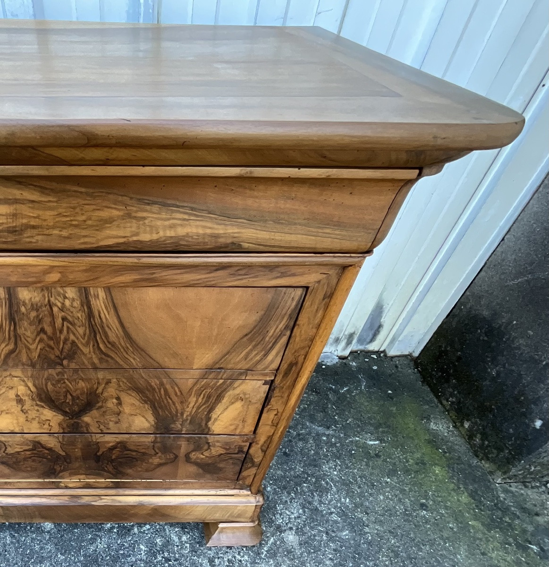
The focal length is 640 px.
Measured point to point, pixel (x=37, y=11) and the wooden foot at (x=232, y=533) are 1.08 meters apart.
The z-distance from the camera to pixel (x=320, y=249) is 0.91 meters.
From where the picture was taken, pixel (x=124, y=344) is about 0.98 meters away.
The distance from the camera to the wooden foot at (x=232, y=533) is 1.31 meters.
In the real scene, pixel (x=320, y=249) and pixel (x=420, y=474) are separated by 0.83 meters, point to point.
